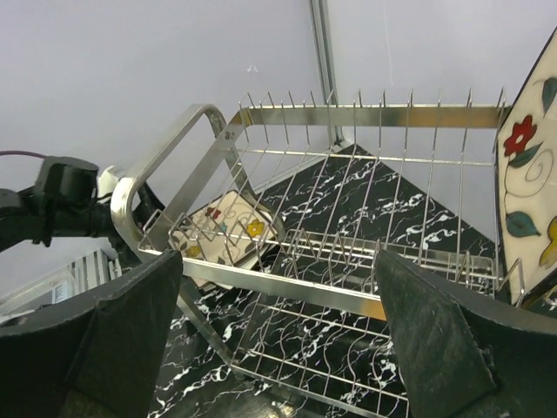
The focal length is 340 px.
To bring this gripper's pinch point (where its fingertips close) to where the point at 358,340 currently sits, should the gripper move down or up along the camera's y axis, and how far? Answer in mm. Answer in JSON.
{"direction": "down", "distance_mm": 201}

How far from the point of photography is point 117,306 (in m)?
0.091

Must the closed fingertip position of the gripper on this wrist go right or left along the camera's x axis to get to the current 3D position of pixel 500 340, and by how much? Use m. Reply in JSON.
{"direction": "right", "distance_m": 0.044}

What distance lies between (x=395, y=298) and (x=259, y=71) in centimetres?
78.3

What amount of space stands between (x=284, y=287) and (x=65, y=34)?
2.099 ft

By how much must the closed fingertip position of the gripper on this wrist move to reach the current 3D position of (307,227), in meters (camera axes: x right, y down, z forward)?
(0.061, 0.015, 0.640)

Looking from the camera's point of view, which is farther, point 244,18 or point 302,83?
point 302,83

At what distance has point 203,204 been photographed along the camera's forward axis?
0.940 m

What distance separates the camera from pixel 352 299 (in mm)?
250

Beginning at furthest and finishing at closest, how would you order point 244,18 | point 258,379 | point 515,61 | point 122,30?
1. point 244,18
2. point 122,30
3. point 258,379
4. point 515,61

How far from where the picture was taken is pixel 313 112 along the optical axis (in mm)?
436

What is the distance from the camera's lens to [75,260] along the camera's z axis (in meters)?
0.877

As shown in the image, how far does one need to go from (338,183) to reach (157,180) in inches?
17.93

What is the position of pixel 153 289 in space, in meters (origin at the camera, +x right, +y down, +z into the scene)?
(-0.044, 0.026, 0.116)

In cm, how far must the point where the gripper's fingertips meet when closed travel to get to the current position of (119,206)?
22.1

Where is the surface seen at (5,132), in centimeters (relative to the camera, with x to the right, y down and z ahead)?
(-53.2, -15.4, 64.9)

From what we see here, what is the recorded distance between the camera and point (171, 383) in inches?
23.80

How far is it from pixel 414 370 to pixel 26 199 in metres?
0.546

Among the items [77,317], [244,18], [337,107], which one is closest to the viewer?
[77,317]

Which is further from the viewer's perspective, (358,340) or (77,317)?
(358,340)

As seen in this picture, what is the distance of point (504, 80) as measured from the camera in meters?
0.475

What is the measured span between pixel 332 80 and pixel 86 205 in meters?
0.658

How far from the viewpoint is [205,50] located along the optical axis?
28.64 inches

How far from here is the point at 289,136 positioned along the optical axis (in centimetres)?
95.4

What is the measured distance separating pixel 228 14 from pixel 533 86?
0.608m

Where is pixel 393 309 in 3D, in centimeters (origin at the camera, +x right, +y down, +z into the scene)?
(4.1, 3.6, 12.5)

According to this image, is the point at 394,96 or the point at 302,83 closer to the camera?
the point at 394,96
